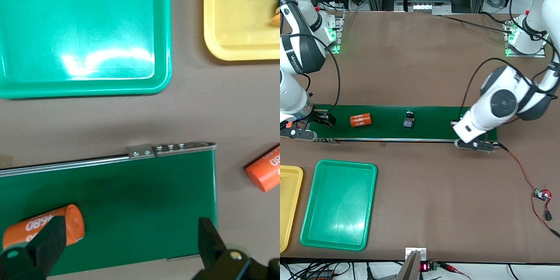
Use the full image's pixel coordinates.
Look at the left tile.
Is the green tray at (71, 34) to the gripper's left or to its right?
left

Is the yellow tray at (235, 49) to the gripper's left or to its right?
right

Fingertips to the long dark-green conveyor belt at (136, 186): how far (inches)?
about 5.0 in

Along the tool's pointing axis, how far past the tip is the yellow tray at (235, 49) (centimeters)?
about 17.3 cm

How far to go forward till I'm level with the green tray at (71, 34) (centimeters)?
about 17.2 cm

